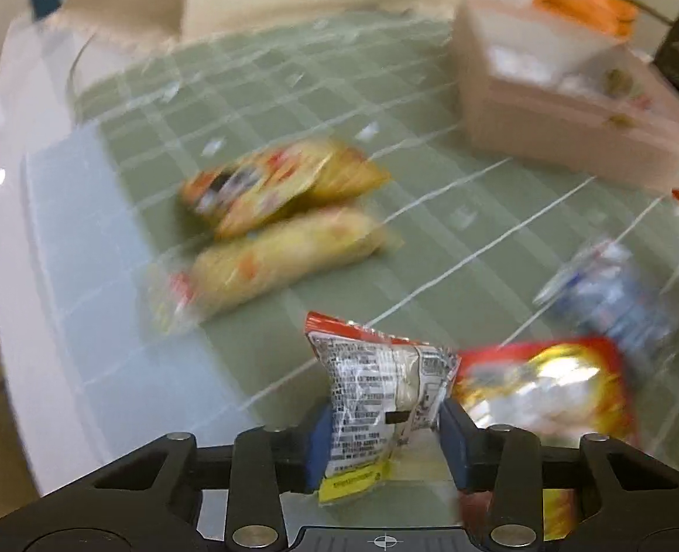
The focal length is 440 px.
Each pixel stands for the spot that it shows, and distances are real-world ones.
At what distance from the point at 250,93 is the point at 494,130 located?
0.647ft

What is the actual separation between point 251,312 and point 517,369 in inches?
5.33

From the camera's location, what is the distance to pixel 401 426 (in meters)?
0.138

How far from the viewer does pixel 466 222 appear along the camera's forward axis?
263 millimetres

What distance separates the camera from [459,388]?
196 mm

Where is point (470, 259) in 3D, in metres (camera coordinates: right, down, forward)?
(0.075, -0.010, 0.246)

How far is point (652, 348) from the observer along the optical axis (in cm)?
21.5

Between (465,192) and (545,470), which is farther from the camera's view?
(465,192)

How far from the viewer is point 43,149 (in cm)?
30.5

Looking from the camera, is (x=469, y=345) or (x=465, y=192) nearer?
(x=469, y=345)

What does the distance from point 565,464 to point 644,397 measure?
0.168 metres

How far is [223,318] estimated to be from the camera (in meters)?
0.218

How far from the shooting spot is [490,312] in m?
0.226

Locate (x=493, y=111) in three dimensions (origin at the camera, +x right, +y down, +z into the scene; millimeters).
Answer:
(103, -115, 275)

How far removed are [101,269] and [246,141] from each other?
13.5 cm

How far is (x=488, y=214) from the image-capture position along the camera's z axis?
0.269m

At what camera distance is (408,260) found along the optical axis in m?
0.243

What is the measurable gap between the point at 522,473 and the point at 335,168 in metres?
0.191

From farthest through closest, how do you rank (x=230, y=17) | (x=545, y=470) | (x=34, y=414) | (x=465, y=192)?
(x=230, y=17) → (x=465, y=192) → (x=34, y=414) → (x=545, y=470)

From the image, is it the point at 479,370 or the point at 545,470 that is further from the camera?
the point at 479,370

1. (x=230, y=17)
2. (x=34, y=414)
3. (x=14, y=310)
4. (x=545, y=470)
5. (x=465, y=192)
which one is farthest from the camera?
(x=230, y=17)

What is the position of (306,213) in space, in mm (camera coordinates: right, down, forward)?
(-18, -33, 230)

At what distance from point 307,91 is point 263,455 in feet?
1.054
